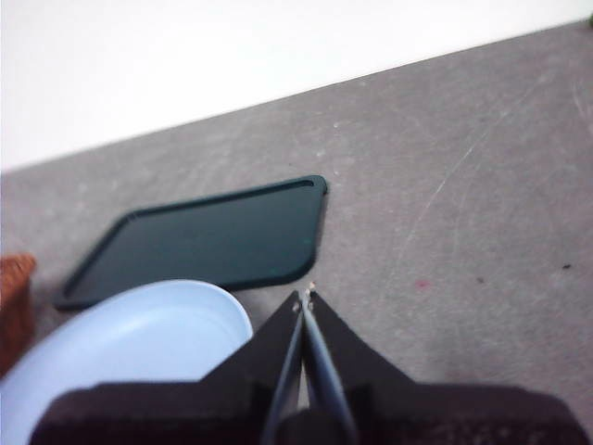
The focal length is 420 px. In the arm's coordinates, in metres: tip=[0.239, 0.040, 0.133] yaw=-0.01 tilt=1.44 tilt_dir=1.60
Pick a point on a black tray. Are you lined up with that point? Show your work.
Black tray: pixel (247, 238)
Spot straight below the gripper: below the picture
Error right in the picture: about -0.084 m
Error up in the picture: about 0.246 m
Picture right, in the arm's axes = (cos(yaw), sin(yaw)) = (cos(-0.01), sin(-0.01)) = (1.000, -0.010)
Picture up, in the arm's axes = (-sin(yaw), cos(yaw)) = (0.010, 1.000)
Move = error right * picture right + error up * picture up = -0.084 * (1.000, -0.010) + 0.246 * (0.010, 1.000) = (-0.082, 0.247) m
Target = tip + move = (0.239, 0.040) + (-0.082, 0.247) = (0.157, 0.287) m
Length of the move = sqrt((-0.082)^2 + 0.247^2) = 0.260 m
Lined up (within 0.02 m)? 0.260 >= 0.02, so no
